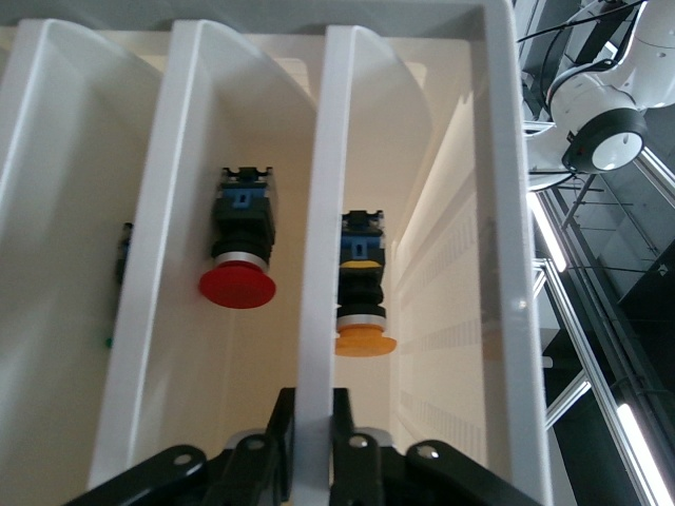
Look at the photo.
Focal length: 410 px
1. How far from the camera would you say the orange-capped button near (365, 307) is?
215 mm.
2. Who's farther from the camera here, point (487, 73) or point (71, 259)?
Point (71, 259).
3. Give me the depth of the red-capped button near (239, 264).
207 mm.
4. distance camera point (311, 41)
185 mm.
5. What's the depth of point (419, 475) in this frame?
105 mm.
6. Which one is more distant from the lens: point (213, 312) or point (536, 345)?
Point (213, 312).
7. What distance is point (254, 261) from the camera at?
209 mm.
